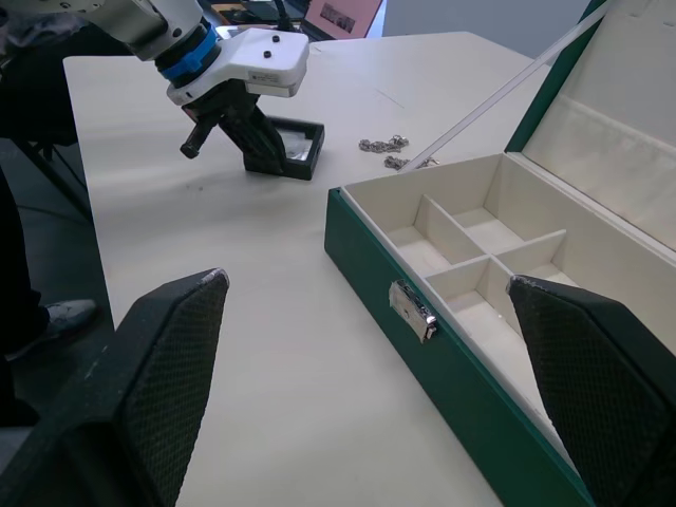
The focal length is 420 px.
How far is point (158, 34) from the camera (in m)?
0.278
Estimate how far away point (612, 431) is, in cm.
6.7
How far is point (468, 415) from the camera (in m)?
0.217
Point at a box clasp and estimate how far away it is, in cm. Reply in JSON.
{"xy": [405, 300], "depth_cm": 23.5}
